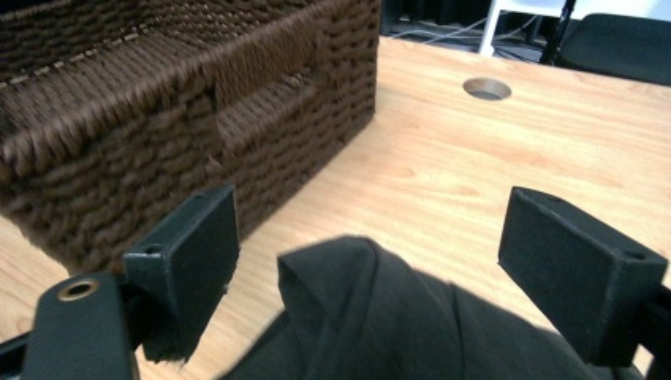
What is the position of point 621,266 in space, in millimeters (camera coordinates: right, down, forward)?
(52, 14, 62)

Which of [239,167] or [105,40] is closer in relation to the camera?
[239,167]

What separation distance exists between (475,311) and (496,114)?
0.784 feet

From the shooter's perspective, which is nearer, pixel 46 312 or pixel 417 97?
pixel 46 312

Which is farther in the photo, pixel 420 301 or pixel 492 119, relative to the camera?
pixel 492 119

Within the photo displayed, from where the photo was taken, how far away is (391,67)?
16.12 inches

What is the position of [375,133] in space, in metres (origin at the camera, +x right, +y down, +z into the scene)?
(0.038, -0.051, 0.317)

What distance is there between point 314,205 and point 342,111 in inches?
3.06

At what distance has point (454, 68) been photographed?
0.403m

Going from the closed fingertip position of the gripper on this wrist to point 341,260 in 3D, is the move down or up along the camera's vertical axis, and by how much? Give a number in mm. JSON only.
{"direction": "down", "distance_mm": 24}

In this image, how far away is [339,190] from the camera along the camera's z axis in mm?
266

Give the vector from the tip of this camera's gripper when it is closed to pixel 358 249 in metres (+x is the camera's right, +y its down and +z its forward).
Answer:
(0.002, 0.020, 0.043)

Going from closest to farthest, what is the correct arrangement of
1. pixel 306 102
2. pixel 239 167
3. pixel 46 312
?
1. pixel 46 312
2. pixel 239 167
3. pixel 306 102

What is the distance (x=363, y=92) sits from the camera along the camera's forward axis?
11.39 inches

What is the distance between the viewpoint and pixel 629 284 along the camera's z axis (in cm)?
6.2

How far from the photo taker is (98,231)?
15.2 cm

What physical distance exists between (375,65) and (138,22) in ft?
1.179

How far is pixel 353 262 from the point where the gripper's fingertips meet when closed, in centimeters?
4.5

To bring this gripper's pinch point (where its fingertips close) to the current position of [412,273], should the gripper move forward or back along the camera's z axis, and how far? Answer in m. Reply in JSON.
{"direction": "forward", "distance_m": 0.048}

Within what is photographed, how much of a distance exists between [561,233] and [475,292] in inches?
5.54

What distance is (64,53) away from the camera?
0.400m

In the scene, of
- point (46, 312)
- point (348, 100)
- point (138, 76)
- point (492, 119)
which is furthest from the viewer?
point (138, 76)

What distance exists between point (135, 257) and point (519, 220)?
3.48 inches

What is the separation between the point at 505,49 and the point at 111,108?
2.002m

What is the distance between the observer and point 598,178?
0.267 m

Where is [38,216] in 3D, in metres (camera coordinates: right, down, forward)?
(-0.114, 0.010, 0.131)

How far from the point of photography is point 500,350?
0.142m
